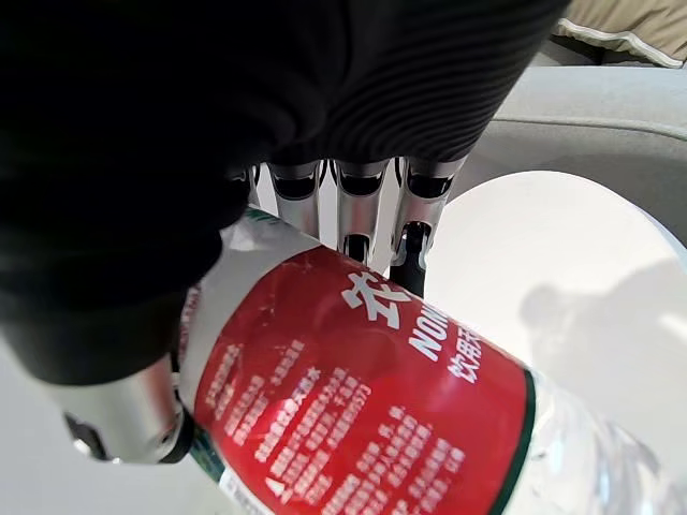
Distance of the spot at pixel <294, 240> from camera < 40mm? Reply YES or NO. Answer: NO.
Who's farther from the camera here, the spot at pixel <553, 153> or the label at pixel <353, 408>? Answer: The spot at pixel <553, 153>.
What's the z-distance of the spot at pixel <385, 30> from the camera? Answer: Approximately 48mm.
